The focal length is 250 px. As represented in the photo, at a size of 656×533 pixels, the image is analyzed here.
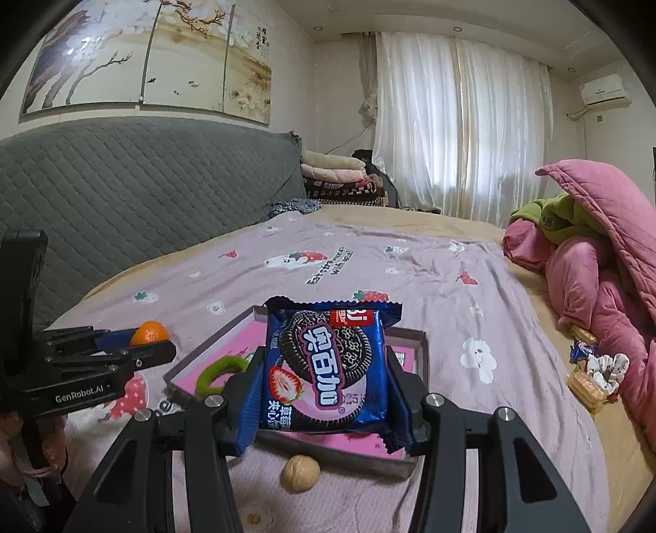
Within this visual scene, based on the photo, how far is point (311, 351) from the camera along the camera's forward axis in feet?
0.333

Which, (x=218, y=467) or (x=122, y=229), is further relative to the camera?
(x=122, y=229)

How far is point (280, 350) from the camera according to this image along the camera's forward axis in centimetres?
10.3

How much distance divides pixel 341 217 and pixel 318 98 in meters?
2.141

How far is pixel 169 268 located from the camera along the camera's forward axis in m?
0.651

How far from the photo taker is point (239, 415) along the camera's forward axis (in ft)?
0.234

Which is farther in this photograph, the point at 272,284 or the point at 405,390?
the point at 272,284

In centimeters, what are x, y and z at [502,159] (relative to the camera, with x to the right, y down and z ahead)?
(193.3, -139.0, 198.1)

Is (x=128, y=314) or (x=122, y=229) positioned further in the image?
(x=122, y=229)

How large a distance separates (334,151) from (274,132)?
0.958 m

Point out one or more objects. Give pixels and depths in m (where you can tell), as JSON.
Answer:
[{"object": "walnut", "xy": [300, 472], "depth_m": 0.174}, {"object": "green ring", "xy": [215, 371]}, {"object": "blue cookie packet", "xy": [328, 369], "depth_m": 0.097}]

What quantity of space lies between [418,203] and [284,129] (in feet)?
5.182

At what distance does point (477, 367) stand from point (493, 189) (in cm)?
273.6

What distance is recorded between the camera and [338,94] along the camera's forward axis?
90.98 inches

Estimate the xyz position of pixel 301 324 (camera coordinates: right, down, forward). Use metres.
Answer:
(-0.010, 0.016, 0.108)

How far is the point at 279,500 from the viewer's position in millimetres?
164

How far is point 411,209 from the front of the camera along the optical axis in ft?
8.291

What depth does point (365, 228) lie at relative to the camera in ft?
3.349
